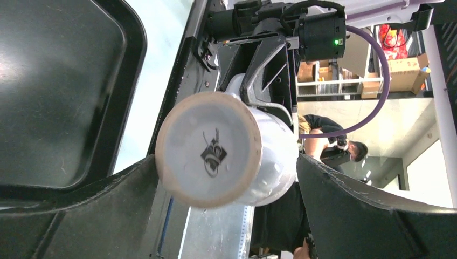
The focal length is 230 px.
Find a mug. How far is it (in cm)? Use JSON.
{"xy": [227, 150], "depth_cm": 12.0}
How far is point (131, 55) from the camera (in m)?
0.307
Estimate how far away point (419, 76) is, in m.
3.667
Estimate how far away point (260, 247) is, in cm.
119.1
